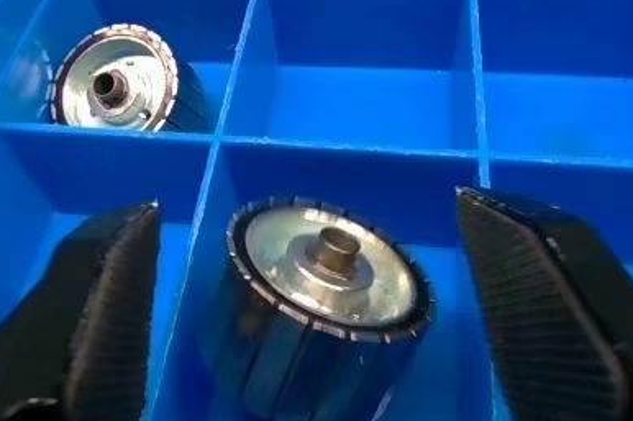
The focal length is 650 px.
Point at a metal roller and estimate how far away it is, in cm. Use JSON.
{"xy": [320, 307], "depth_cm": 11.4}
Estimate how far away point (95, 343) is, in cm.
7.1
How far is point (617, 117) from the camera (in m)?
0.175
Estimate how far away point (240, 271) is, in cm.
11.9
